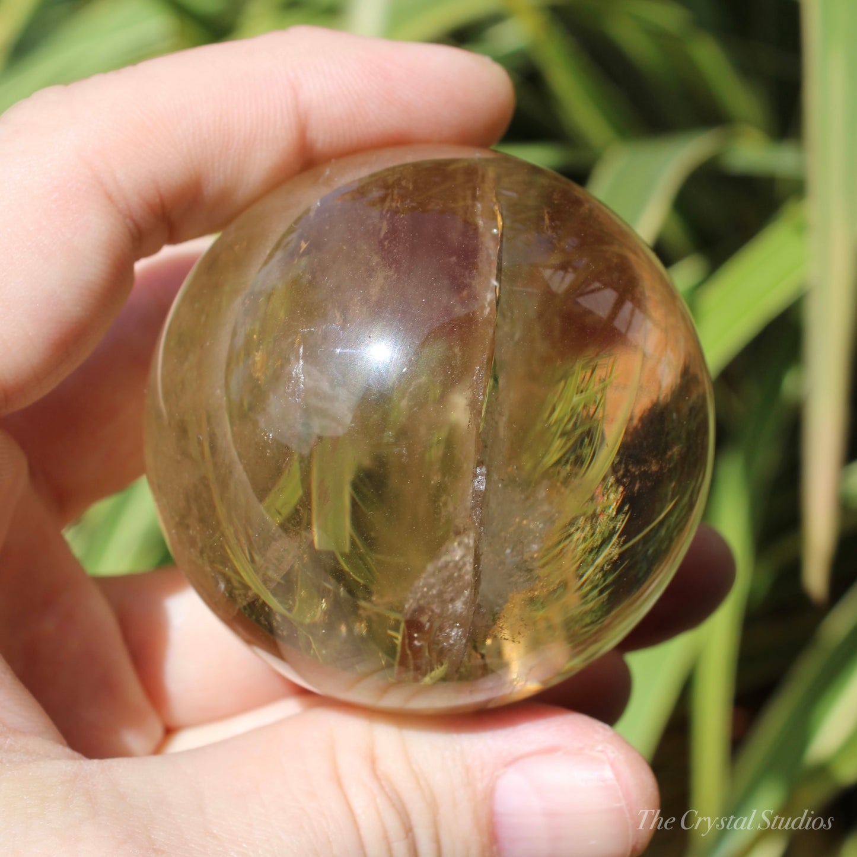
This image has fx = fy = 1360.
**Question:** 7 inches — is the sunlit leaf at pixel (751, 288) closer than that to the camera?
**Answer:** no

**Question:** Has the citrine sphere at pixel (429, 429) got more than 4 inches of space between it and the camera?
**Answer:** yes

**Question:** Depth of the green leaf at pixel (720, 643) from the viewer in inches? Round it.
**Answer:** 9 inches

**Question:** How far is the surface at (336, 671) from me, looking through this camera in inches? Round it.
**Answer:** 7 inches

**Question:** Need to know the nearer one: the surface at (552, 468) or the surface at (296, 41).
**Answer:** the surface at (552, 468)

**Question:** Report the point-to-point distance between the sunlit leaf at pixel (751, 288) and the citrine sphere at pixel (429, 429). Report lengths in inches. Round it.
**Answer:** 4 inches

**Question:** Please tell me the depth of the surface at (265, 250) as seen from the camera. Report lengths in inches. Round it.
**Answer:** 7 inches

